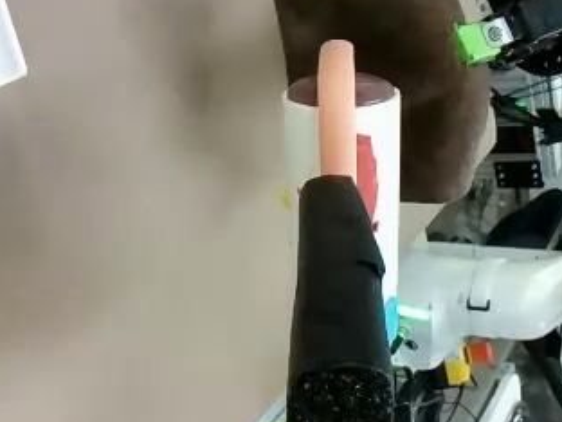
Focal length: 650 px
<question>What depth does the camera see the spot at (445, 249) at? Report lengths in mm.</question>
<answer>962 mm</answer>
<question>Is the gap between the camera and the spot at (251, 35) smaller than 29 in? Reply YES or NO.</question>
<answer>YES</answer>
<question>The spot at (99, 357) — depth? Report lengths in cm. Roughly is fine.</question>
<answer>40 cm</answer>
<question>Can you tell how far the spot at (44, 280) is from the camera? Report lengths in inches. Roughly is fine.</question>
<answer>14 in</answer>
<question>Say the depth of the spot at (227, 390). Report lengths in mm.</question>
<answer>495 mm</answer>
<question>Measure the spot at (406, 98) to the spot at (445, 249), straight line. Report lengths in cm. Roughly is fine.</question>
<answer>62 cm</answer>
